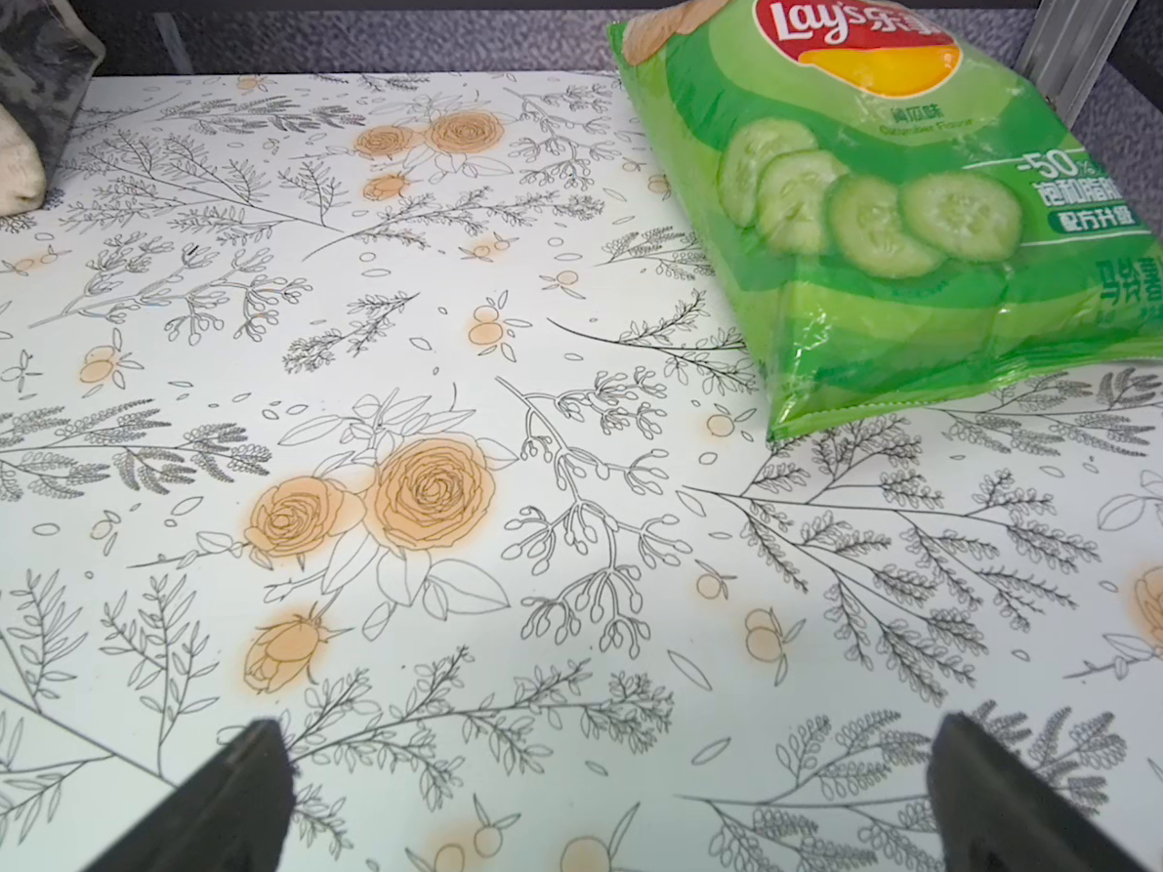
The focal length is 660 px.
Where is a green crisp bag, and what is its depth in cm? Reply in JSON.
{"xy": [934, 258], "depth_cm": 19.9}
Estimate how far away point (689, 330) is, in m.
0.255
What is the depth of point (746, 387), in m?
0.237
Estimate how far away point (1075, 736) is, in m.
0.165
